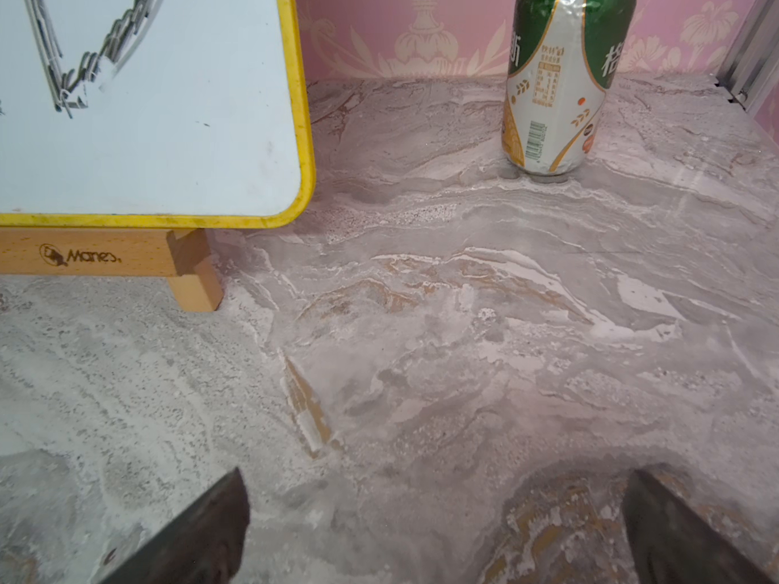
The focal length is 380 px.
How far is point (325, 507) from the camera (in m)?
0.157
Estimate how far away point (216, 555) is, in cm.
8.4
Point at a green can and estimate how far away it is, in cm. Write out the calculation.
Pixel: (564, 59)
Endpoints: (509, 51), (617, 64)
Span in the image = sqrt((617 - 509)**2 + (64 - 51)**2) = 109 px
True span ~ 6.1 cm
Depth = focal length * true span / span in the image = 380 * 6.1 / 109 = 21.3 cm
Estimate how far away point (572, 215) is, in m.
0.254
